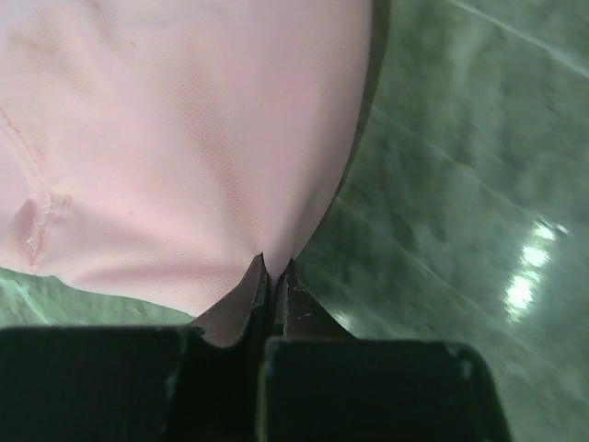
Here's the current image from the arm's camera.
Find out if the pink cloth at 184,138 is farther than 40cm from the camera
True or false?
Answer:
false
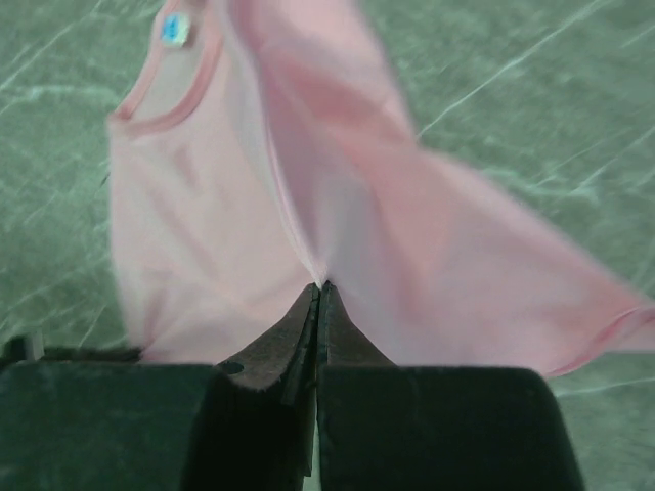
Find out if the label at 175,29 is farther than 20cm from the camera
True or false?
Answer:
true
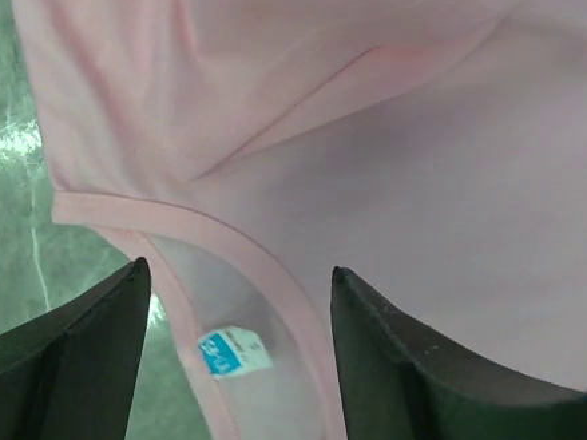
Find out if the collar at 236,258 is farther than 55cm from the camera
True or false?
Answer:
false
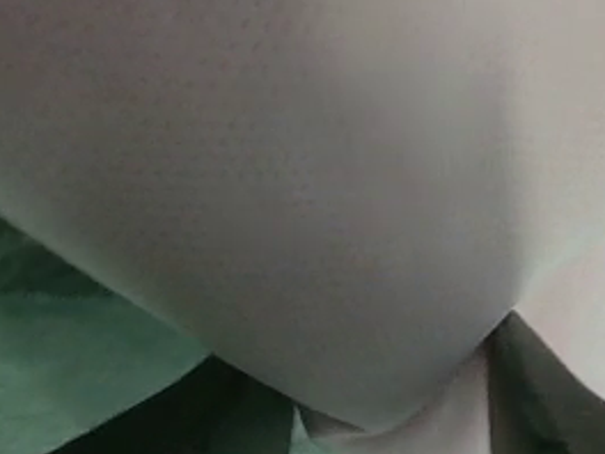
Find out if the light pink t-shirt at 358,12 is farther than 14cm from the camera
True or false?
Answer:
false
